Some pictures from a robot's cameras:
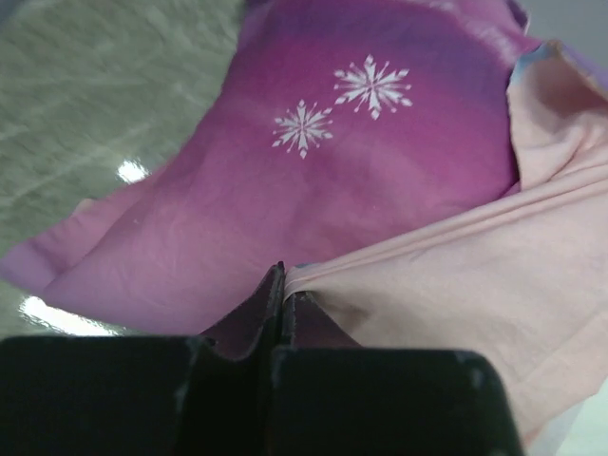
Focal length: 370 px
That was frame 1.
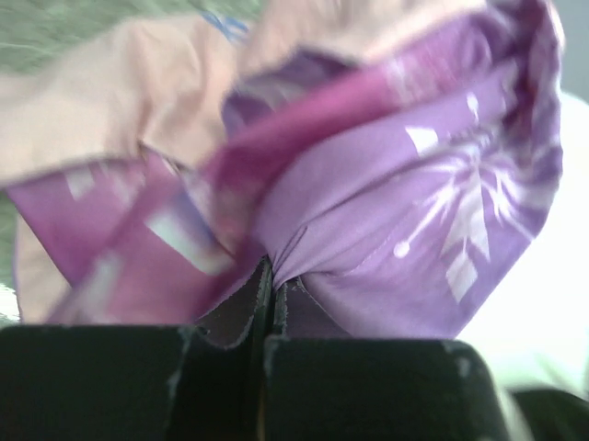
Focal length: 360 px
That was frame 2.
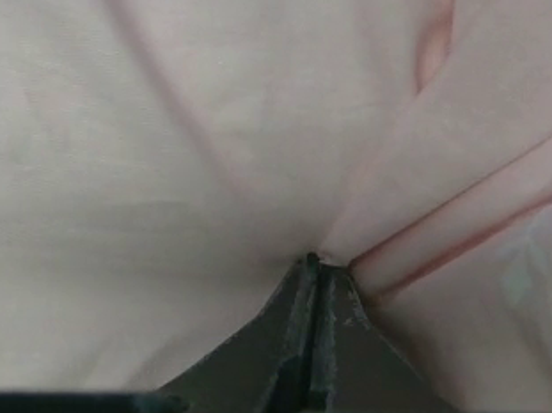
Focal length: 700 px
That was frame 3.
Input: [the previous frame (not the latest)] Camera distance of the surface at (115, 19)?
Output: 27.1 centimetres
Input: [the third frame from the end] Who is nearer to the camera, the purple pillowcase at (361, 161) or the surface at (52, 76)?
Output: the purple pillowcase at (361, 161)
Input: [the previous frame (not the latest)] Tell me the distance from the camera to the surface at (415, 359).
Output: 3.2 centimetres
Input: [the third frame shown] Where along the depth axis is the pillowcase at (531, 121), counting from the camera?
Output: 14.4 centimetres
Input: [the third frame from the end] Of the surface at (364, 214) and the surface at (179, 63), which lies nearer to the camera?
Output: the surface at (364, 214)
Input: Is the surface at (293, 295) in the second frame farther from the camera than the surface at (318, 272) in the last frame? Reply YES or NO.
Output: NO
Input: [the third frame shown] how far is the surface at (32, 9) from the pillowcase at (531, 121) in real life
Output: 10.9 centimetres
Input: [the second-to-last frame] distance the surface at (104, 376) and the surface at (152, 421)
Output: 0.6 centimetres
